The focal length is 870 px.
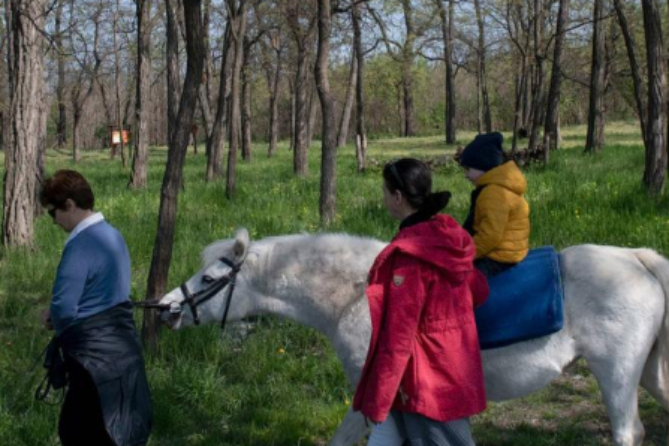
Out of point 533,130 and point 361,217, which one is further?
point 533,130

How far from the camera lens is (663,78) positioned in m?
13.2

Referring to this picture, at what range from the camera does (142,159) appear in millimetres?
20752

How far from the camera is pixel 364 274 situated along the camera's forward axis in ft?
15.8

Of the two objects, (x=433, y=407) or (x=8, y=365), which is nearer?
(x=433, y=407)

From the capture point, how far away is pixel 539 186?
14.8 metres

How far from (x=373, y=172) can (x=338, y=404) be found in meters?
17.2

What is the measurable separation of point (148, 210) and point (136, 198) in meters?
2.05

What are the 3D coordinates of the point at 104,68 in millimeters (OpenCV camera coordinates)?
(-13013, -8745, 50443)

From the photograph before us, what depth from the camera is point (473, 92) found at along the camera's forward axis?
7014 centimetres

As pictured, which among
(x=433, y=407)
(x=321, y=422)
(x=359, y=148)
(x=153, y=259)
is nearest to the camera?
(x=433, y=407)

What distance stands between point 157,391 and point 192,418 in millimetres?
401

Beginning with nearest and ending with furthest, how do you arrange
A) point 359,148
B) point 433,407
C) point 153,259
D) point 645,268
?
point 433,407 < point 645,268 < point 153,259 < point 359,148

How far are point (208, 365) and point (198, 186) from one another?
12387mm

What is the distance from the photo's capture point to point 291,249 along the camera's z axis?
496 centimetres

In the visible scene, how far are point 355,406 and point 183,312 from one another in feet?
4.52

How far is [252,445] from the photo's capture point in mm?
5805

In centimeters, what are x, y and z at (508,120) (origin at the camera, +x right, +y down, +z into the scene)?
(1229, -724, 6149)

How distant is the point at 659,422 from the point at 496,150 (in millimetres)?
2496

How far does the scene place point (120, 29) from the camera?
39659 mm

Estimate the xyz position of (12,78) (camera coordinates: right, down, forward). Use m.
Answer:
(-4.43, -1.98, 12.34)

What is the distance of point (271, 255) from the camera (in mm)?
4960

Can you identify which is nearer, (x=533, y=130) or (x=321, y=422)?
(x=321, y=422)
